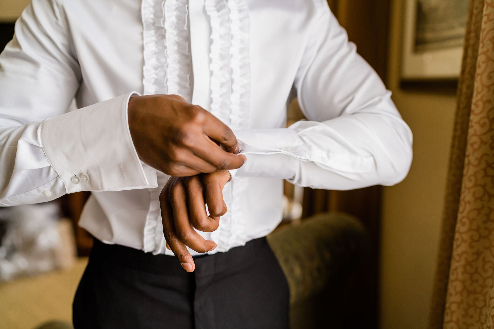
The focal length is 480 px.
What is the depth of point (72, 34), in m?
0.571
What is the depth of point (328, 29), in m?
0.654
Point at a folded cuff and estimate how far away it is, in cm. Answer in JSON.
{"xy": [96, 148], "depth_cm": 48.6}
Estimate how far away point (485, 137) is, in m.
0.629
